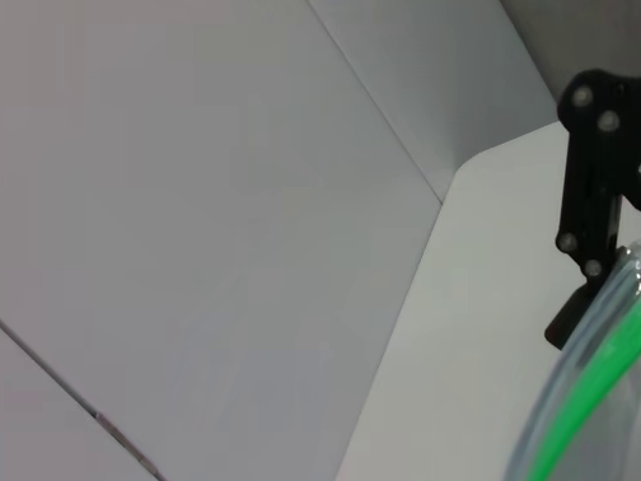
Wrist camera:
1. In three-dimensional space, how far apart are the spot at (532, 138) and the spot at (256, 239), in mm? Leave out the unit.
324
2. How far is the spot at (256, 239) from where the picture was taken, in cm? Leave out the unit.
50.7
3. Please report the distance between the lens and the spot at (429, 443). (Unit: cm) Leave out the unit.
48.0
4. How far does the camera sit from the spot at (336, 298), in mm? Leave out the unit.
557
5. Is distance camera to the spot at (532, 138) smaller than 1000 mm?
yes
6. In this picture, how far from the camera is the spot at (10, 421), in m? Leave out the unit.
0.354
